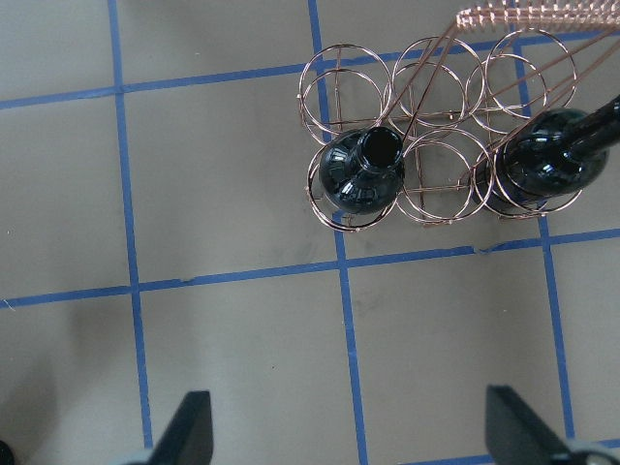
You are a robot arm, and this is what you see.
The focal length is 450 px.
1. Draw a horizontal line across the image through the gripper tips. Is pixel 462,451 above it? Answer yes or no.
no
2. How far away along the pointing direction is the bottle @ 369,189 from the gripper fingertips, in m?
0.194 meters
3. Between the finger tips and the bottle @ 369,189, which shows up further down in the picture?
the finger tips
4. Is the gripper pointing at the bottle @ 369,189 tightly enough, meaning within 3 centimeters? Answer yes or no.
no
